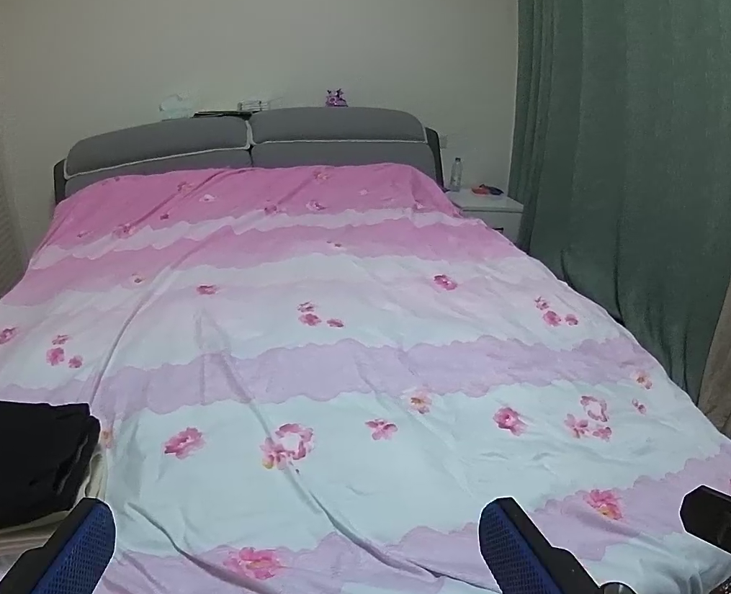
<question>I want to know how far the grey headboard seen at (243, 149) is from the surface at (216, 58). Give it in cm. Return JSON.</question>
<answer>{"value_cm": 56.3}</answer>
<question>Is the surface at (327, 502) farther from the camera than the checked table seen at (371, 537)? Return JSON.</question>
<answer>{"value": null}</answer>
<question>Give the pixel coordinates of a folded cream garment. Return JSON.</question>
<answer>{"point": [14, 538]}</answer>
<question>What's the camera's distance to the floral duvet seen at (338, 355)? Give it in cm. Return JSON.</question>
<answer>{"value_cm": 80.9}</answer>
